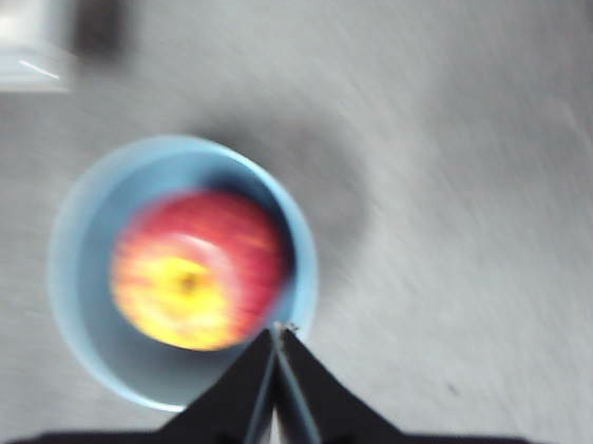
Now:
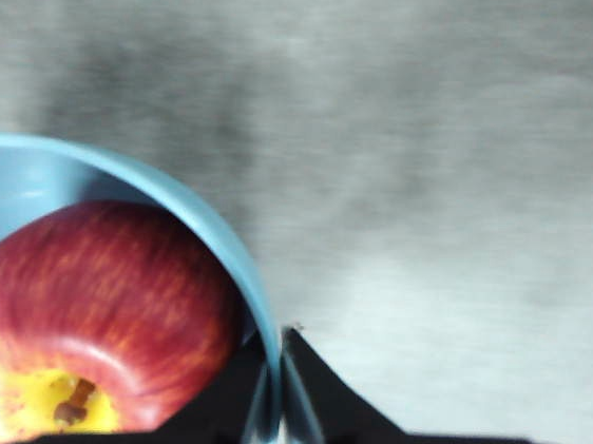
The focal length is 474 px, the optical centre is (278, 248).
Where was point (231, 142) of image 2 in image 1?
[290, 159]
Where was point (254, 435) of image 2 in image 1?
on the gripper
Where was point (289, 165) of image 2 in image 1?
[324, 172]
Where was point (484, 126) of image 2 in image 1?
[438, 152]
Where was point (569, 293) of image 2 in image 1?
[496, 256]
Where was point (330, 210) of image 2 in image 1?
[347, 201]
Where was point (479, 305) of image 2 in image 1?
[440, 264]
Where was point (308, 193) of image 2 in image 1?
[334, 190]
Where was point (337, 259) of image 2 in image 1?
[350, 233]
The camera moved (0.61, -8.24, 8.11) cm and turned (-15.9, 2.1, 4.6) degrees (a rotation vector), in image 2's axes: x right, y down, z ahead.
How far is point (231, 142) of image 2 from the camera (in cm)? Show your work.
Same point in image 1: (290, 159)
Lens distortion: small
Corrected for the turn = (290, 159) rotated by (15.9, -2.1, -4.6) degrees = (259, 11)
Parallax in y = 11 - 142 = -131 px
Pixels from centre = 11 - 248 = -237 px
Depth = (focal length * move down - pixels from centre * move ahead) / parallax = (474 * (-8.24) - (-237) * 8.11) / (-131) = (-3905.76 - (-1922.07)) / (-131) = -1983.69 / (-131) = 15.1 cm
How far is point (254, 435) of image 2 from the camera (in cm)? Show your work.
Same point in image 1: it moves with the camera, so can't triangulate
Depth by eye ≈ 8.9 cm
